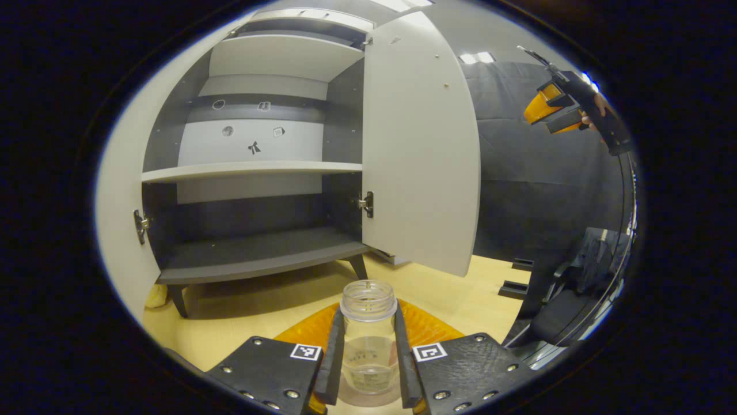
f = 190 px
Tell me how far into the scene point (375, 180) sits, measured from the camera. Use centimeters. ~39.7 cm
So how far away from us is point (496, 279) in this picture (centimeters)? ~44.0 cm
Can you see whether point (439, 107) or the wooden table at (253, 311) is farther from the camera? the wooden table at (253, 311)
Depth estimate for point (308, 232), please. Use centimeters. ~53.4 cm
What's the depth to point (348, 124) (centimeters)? ~47.3 cm
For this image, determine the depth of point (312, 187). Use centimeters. ~62.3 cm
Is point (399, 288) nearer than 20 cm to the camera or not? no
